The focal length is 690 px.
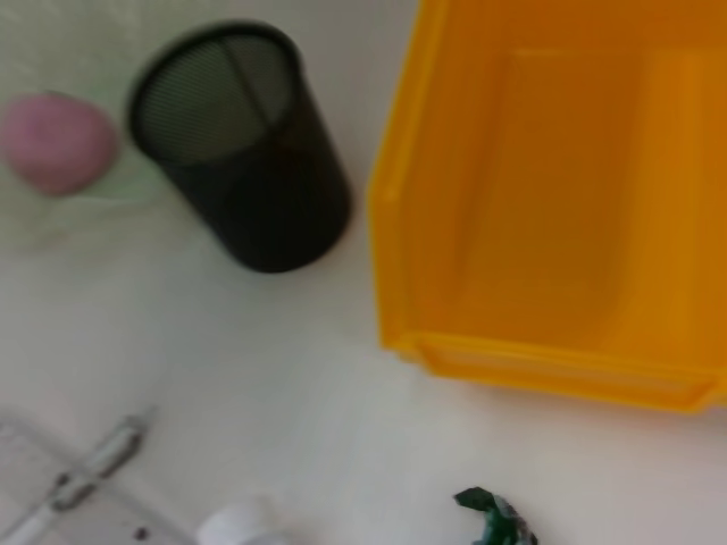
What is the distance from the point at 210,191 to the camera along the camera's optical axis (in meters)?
0.311

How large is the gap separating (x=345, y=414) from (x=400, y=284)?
0.087 metres

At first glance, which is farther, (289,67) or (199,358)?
(199,358)

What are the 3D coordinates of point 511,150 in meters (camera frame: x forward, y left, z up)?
(0.371, -0.075, 0.067)

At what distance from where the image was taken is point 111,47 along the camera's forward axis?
458 mm

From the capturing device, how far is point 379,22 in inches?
17.18

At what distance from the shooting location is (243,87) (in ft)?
1.071

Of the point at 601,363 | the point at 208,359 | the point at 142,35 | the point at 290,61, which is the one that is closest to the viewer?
the point at 601,363

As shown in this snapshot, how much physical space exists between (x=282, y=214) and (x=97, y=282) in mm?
125

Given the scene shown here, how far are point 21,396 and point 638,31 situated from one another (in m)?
0.382

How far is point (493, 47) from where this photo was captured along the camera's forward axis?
0.378 m

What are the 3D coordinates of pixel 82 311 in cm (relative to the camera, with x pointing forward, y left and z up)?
(38.0, 15.8, -2.1)

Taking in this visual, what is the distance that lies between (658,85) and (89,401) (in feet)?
1.116

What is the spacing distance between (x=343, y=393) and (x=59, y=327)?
0.167 m

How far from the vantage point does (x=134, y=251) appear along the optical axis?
15.43 inches

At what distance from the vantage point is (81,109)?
1.332 ft

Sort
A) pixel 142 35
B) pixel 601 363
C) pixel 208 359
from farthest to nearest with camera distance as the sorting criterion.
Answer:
1. pixel 142 35
2. pixel 208 359
3. pixel 601 363

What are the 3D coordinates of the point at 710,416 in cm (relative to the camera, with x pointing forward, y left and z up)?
(28.9, -14.1, -5.9)

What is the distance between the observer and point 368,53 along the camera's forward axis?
42.6cm

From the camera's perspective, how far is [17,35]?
0.453 meters

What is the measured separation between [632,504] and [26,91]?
430 millimetres

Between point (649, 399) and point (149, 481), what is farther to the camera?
point (149, 481)
